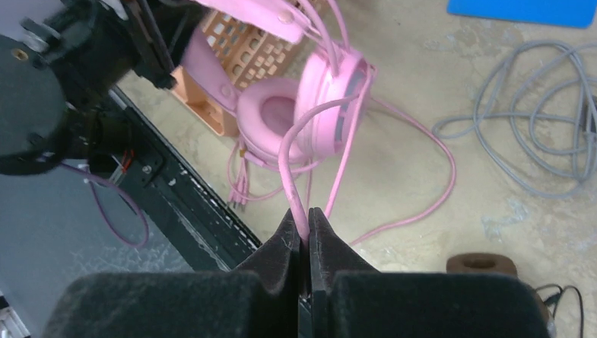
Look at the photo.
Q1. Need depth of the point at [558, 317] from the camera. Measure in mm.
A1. 381 mm

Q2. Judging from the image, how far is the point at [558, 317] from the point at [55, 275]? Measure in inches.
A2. 33.0 in

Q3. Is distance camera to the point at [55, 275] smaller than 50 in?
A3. yes

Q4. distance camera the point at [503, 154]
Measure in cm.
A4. 40.3 cm

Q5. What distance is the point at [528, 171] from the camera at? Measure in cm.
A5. 39.3 cm

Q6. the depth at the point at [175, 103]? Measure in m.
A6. 0.569 m

